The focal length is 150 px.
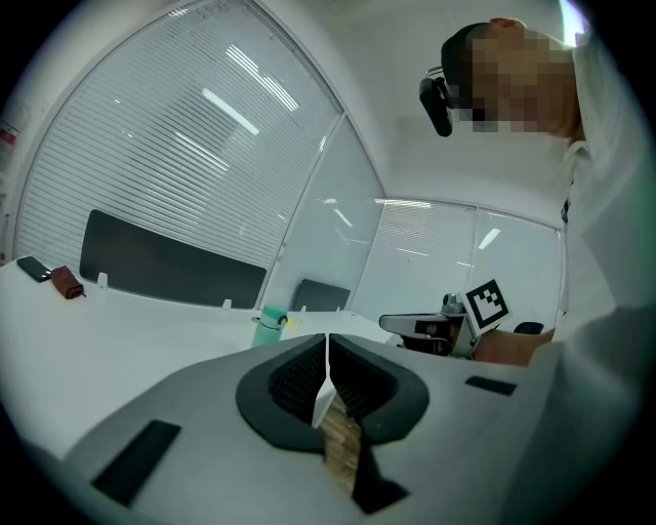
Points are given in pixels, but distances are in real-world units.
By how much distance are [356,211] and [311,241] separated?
0.66 meters

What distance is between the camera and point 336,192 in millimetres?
1181

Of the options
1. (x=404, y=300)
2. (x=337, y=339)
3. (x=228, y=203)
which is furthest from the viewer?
(x=404, y=300)

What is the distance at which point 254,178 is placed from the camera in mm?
666

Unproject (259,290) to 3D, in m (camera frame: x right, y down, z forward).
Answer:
(-0.367, 0.167, 0.795)

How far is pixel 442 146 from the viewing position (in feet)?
5.63

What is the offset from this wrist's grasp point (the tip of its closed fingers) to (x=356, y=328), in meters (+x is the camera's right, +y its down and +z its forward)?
(0.231, 0.514, 1.096)

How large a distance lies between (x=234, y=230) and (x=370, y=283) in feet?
5.20

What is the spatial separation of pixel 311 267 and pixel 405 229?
1.34 metres

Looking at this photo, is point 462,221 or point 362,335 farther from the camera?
point 462,221

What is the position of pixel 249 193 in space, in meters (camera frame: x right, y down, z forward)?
(-0.374, -0.322, 0.666)

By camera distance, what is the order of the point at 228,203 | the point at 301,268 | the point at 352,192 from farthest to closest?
1. the point at 352,192
2. the point at 301,268
3. the point at 228,203

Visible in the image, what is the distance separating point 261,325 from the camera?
309mm

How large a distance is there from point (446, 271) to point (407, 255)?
0.47 meters

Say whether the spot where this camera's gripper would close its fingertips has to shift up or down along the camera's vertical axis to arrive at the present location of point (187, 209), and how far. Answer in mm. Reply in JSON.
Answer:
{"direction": "up", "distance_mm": 251}

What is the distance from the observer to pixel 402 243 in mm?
1760

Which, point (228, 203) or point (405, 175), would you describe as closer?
point (228, 203)

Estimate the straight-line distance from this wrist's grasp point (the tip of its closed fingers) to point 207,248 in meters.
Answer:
0.70

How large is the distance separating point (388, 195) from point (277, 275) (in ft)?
6.16

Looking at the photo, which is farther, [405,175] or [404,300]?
[405,175]

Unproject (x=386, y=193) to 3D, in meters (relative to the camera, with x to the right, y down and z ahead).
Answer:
(0.837, -0.939, 1.997)

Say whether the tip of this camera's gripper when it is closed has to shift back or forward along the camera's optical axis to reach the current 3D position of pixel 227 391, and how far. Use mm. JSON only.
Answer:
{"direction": "back", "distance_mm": 67}

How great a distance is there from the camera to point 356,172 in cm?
133.3

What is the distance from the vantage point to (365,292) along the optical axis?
1839mm

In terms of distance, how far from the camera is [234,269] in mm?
657

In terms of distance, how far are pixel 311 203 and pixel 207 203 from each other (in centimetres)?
62.5

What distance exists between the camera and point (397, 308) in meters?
1.60
